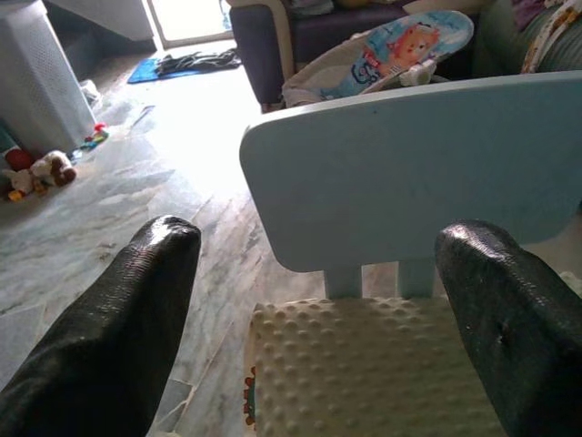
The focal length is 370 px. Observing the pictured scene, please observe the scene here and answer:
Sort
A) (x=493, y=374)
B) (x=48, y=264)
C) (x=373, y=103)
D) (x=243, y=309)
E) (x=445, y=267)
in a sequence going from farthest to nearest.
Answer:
(x=48, y=264) → (x=243, y=309) → (x=373, y=103) → (x=445, y=267) → (x=493, y=374)

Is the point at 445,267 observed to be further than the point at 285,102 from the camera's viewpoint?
No

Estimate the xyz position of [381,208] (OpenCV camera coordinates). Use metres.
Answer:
(0.090, -0.011, 0.399)

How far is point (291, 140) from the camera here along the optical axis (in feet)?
1.170

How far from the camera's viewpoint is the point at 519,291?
2.61 inches

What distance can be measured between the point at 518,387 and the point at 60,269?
1338mm

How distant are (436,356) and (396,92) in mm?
274

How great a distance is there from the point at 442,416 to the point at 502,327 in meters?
0.342

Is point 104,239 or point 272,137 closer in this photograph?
point 272,137

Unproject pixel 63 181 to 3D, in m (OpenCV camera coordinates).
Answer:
(-0.943, -0.146, 1.486)

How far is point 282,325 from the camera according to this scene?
17.05 inches

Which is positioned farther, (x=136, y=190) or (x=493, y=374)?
(x=136, y=190)

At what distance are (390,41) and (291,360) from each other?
1351 mm

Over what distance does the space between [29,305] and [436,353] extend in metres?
1.135

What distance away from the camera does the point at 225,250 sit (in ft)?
3.670

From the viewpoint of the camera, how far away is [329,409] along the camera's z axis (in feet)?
1.192

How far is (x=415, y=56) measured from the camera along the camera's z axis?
1312 millimetres

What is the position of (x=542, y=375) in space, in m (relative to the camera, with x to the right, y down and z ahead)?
(0.039, 0.025, 0.060)

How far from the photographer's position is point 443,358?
1.283 feet

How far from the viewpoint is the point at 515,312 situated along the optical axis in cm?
6.6

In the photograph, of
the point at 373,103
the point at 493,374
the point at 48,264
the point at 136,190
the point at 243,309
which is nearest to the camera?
the point at 493,374

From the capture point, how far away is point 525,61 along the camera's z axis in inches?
42.74

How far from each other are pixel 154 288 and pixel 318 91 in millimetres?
1429
